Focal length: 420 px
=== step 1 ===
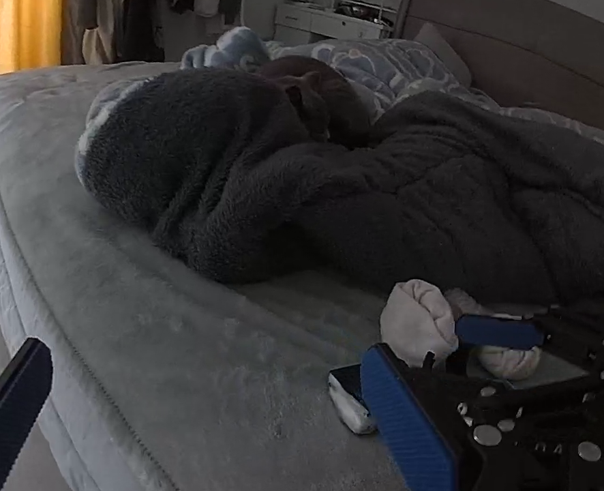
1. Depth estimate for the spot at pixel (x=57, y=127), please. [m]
0.569 m
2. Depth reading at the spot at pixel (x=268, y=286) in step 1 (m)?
0.397 m
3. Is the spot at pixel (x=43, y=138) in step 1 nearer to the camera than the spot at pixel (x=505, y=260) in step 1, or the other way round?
the spot at pixel (x=505, y=260) in step 1
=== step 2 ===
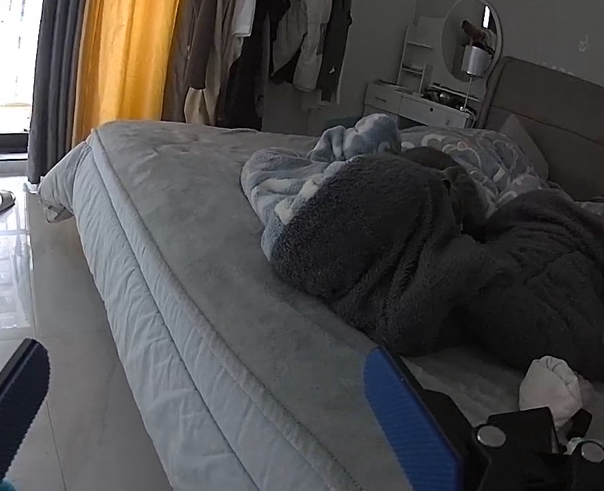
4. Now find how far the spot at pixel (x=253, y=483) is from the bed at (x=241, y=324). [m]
0.158 m
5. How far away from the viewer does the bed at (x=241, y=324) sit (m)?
0.413 m
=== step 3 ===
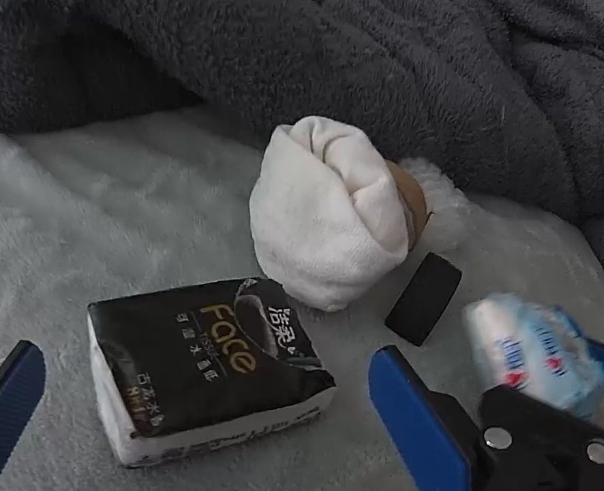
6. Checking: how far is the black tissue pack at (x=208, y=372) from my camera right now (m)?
0.117 m
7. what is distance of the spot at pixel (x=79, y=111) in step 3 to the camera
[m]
0.200 m
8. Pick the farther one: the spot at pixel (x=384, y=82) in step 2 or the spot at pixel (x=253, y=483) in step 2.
the spot at pixel (x=384, y=82) in step 2
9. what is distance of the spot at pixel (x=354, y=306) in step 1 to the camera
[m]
0.401 m
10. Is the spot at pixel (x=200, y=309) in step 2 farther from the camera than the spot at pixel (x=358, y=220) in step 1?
yes
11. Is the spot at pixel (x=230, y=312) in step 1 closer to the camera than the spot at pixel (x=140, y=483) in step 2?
yes
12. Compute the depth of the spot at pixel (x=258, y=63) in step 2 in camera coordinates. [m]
1.741 m
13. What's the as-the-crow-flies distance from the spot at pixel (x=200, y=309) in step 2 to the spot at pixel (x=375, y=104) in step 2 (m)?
2.338 m
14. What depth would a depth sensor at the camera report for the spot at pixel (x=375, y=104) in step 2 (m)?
2.499 m
